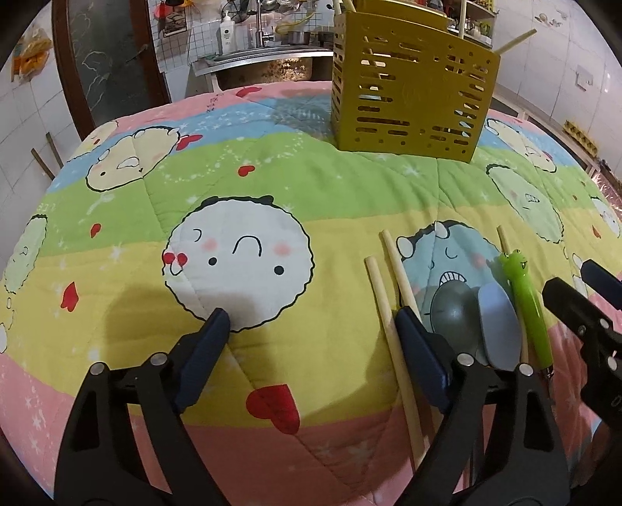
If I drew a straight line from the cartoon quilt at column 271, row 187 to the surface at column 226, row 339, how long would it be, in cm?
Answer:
Just about 11.1 centimetres.
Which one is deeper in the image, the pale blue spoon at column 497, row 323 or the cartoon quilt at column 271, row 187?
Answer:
The cartoon quilt is the farther one.
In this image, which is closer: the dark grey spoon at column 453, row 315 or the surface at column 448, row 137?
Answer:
Should be the dark grey spoon at column 453, row 315.
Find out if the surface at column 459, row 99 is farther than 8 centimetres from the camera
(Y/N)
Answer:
Y.
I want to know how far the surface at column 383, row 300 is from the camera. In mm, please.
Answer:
Close to 118 millimetres.
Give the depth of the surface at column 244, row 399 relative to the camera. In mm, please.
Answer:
The depth is 88 millimetres.
